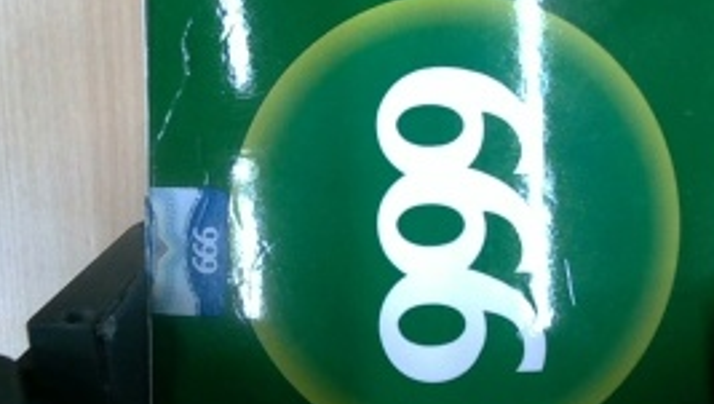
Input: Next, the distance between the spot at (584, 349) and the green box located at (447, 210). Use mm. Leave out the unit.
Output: 25
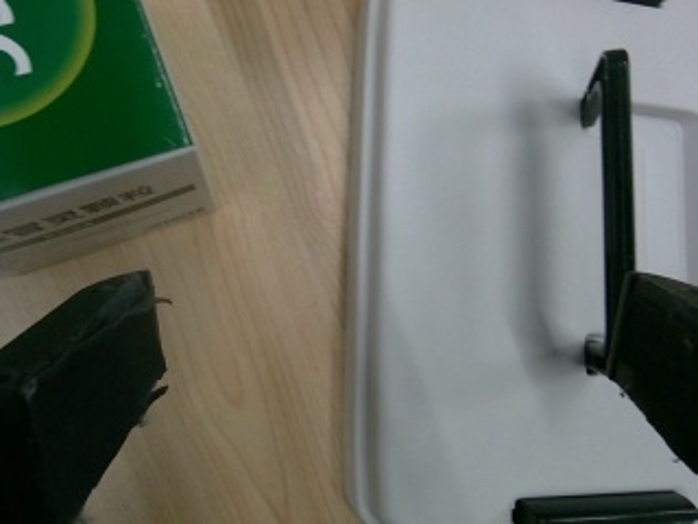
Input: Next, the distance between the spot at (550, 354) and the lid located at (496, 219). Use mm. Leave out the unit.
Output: 55
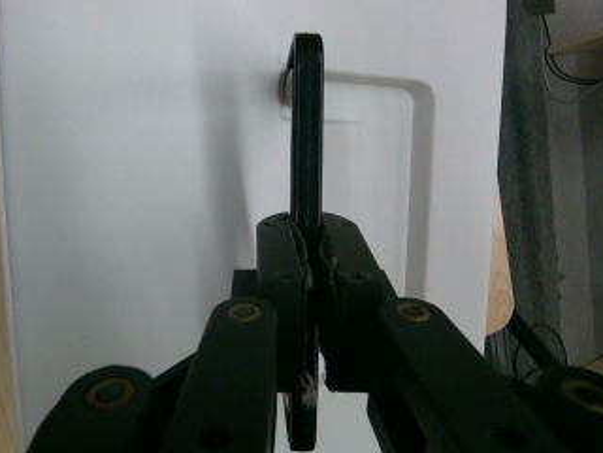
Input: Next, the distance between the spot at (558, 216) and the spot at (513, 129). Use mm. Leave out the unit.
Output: 345
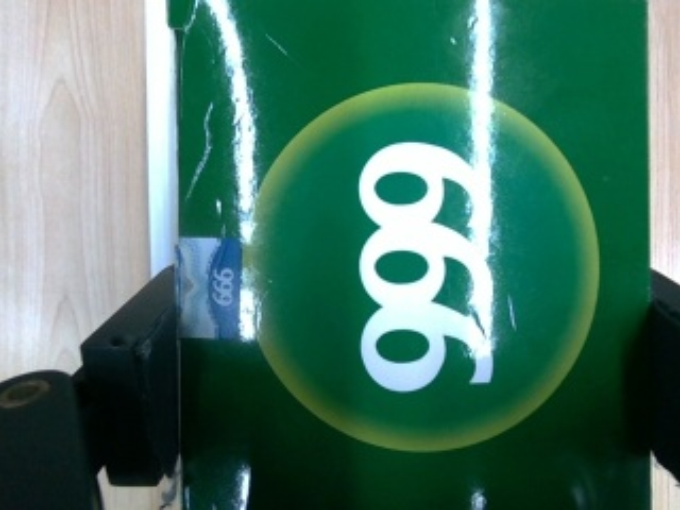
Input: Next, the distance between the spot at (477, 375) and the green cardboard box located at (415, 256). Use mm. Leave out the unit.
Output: 22
